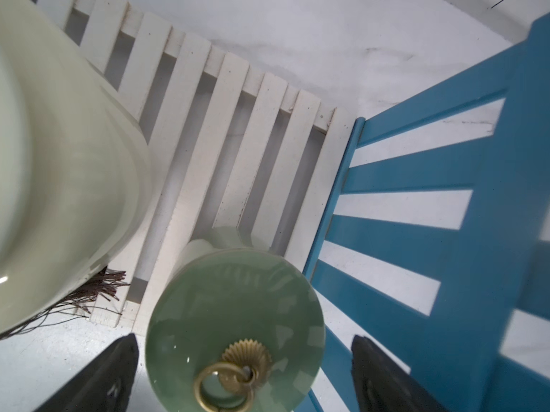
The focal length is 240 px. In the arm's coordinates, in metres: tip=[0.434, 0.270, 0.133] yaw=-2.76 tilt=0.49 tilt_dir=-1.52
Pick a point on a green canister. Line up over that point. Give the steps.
Green canister: at (232, 296)
Spot straight below the gripper: (246, 351)
Offset right in the picture ~ -0.006 m
Offset up in the picture ~ 0.021 m
Picture right, in the arm's axes = (cos(yaw), sin(yaw)) = (cos(-2.76), sin(-2.76)) = (-0.928, -0.372)
Picture up, in the arm's axes = (-sin(yaw), cos(yaw)) = (0.372, -0.928)
Move = offset right * picture right + offset up * picture up = -0.006 * (-0.928, -0.372) + 0.021 * (0.372, -0.928) = (0.013, -0.017) m
Target = tip + move = (0.434, 0.270) + (0.013, -0.017) = (0.447, 0.253) m
Length of the move = sqrt(0.013**2 + (-0.017)**2) = 0.021 m
Already lined up (within 0.02 m)? 0.021 >= 0.02, so no
